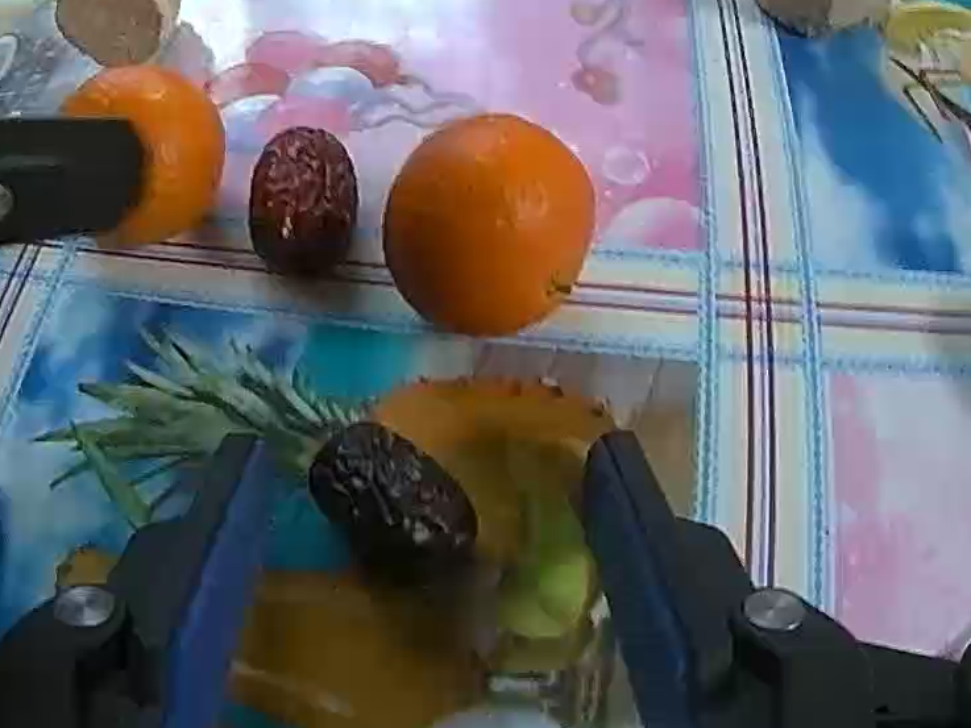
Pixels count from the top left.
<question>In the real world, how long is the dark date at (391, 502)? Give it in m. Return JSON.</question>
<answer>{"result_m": 0.026}</answer>
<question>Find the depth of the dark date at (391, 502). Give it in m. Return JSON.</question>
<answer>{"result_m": 0.108}</answer>
